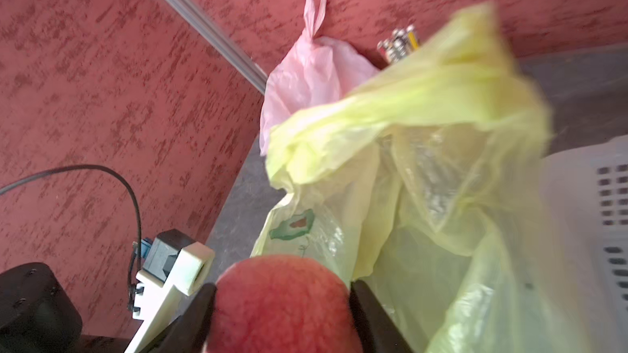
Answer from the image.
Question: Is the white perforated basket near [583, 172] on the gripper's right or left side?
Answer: right

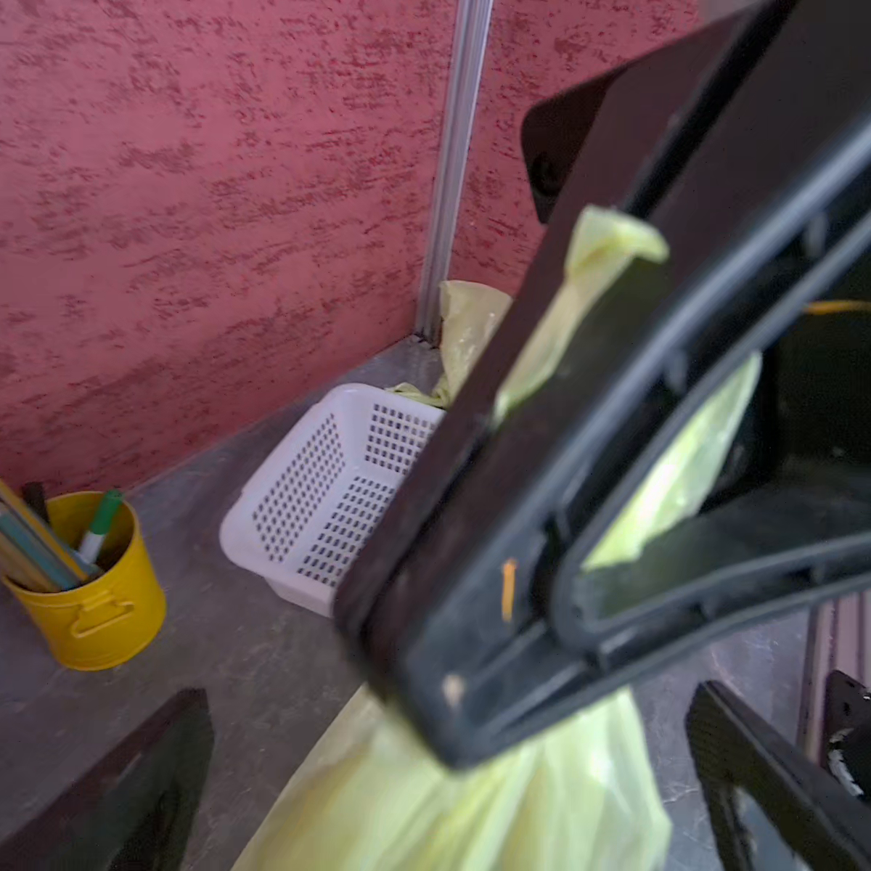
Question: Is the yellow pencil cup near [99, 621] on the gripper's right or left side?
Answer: left

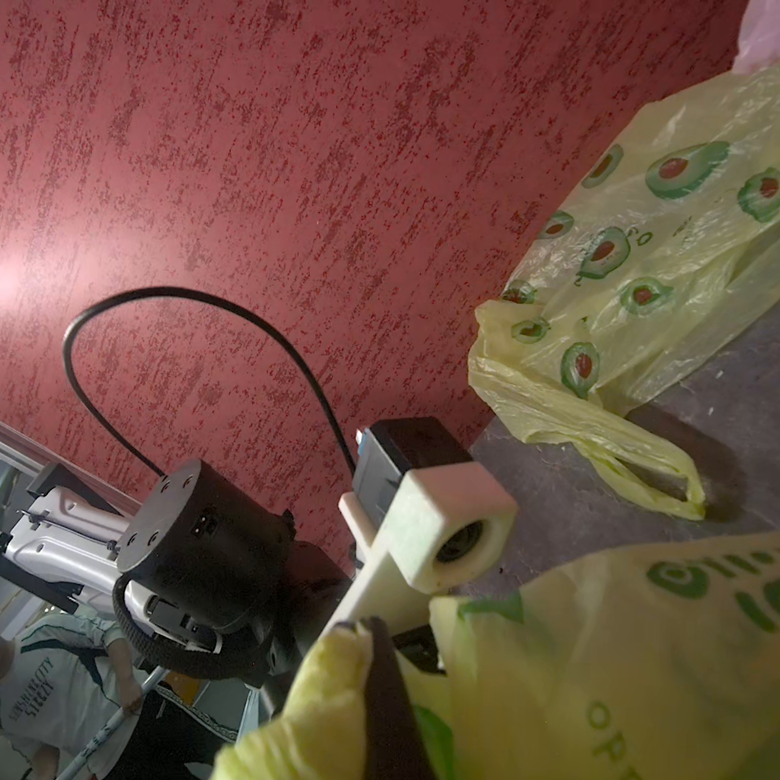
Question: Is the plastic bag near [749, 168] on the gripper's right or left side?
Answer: right

